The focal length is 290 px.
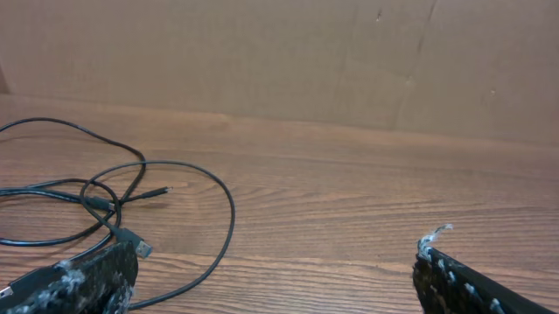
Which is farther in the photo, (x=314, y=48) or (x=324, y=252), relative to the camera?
(x=314, y=48)

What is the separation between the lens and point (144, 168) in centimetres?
40.5

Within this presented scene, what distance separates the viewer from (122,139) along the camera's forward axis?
472 mm

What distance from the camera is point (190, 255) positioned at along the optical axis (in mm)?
290

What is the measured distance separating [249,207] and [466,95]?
548 millimetres

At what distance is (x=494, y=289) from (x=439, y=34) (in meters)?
0.615

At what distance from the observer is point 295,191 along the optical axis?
1.322 feet

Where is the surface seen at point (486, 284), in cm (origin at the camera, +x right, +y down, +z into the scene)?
(4.9, 3.0, 6.7)

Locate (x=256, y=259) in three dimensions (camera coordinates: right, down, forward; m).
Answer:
(-0.024, 0.107, 0.295)

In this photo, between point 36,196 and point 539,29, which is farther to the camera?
point 539,29

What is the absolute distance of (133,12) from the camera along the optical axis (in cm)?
50.6

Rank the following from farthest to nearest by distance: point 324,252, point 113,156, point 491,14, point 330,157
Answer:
point 491,14 → point 330,157 → point 113,156 → point 324,252

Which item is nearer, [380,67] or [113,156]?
[113,156]

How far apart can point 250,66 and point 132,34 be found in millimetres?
224

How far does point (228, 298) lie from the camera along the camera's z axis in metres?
0.255

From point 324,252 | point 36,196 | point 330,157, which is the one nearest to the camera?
point 324,252

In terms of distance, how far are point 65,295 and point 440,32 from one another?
66.4 cm

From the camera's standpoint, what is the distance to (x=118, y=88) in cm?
57.1

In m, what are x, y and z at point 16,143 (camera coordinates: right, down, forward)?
(-0.397, -0.020, 0.425)

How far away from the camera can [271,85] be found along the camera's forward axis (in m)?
0.583

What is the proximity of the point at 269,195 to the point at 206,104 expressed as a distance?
0.298 meters

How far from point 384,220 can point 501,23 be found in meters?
0.484

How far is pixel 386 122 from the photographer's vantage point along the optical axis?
0.634 meters
